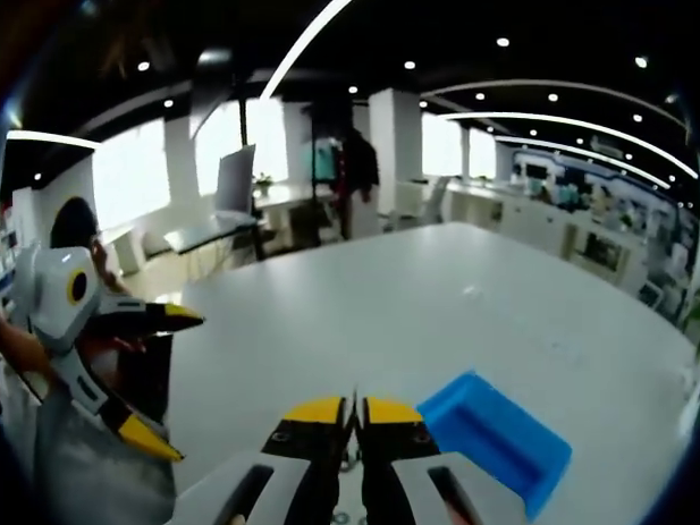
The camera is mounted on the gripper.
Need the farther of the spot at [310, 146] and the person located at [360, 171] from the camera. person located at [360, 171]
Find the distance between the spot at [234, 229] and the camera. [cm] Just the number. 63.9
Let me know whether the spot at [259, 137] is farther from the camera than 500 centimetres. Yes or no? No.
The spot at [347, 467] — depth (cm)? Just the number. 17.8
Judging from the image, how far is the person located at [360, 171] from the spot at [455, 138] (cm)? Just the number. 411.2
